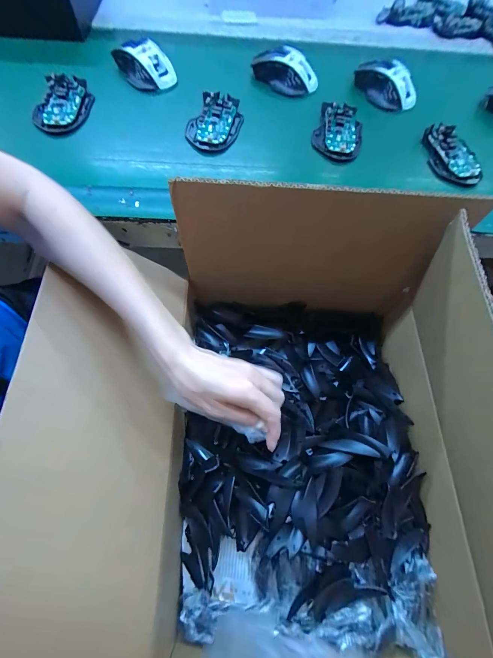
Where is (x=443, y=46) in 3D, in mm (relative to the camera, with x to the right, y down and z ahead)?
(376, -539, 521)

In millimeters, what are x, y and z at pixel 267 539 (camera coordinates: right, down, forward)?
(30, 293, 381)

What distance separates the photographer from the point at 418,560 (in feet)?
1.24

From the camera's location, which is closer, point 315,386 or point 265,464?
point 265,464

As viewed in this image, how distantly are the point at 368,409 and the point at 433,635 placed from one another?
0.931 ft

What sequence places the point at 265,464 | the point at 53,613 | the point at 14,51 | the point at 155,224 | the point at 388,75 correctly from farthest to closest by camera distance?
the point at 14,51 > the point at 388,75 > the point at 265,464 > the point at 155,224 > the point at 53,613

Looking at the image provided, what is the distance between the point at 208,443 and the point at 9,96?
0.77m

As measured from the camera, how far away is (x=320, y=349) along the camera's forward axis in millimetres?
507

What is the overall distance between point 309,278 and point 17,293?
0.53 m

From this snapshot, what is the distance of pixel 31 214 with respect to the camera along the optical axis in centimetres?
24.1

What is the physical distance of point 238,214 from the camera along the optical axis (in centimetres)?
52.5

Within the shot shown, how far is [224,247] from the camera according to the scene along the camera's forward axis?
604 mm

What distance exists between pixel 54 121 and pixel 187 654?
0.76 metres

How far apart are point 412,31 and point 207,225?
1.817 ft

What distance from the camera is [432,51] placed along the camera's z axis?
1.705 ft

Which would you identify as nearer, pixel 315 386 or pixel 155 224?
pixel 155 224

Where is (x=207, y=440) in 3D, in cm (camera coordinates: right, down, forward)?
(-6.0, 17.0, 41.6)

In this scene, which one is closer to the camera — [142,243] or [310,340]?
[142,243]

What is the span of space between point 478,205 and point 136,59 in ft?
1.77

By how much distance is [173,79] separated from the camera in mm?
461

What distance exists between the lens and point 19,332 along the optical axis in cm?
38.7

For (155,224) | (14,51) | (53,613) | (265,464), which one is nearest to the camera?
(53,613)

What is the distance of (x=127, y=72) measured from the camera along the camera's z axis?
46.0cm
